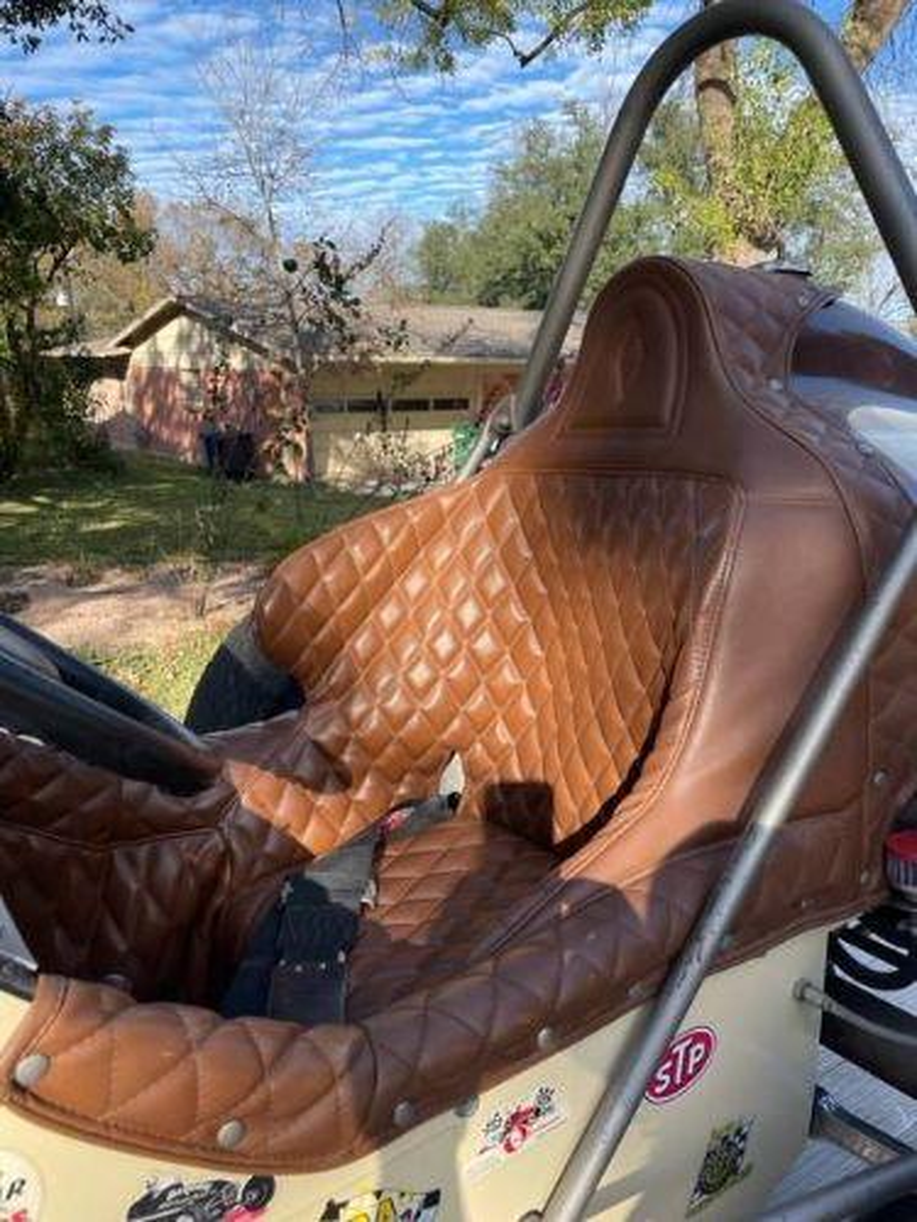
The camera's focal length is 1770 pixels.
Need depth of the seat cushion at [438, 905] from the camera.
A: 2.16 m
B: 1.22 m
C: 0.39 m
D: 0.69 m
A
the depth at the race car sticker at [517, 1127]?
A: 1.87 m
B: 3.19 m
A
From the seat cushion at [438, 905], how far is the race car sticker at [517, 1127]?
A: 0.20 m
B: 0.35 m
B
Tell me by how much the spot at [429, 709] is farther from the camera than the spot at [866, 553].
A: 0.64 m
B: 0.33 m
B
